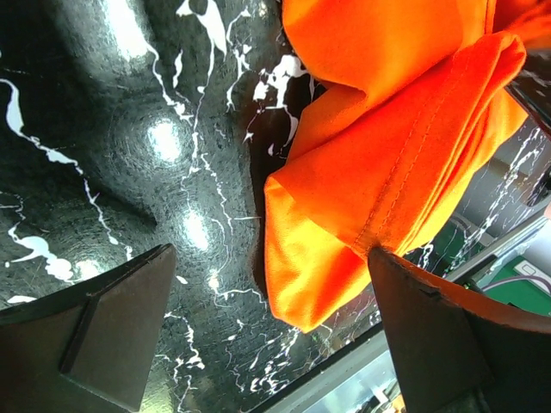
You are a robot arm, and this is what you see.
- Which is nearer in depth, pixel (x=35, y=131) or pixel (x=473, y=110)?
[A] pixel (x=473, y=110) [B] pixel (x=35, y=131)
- B
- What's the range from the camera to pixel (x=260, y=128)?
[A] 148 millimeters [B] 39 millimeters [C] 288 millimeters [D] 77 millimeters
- A
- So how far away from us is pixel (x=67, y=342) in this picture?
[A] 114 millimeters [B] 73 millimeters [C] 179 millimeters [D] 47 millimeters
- B
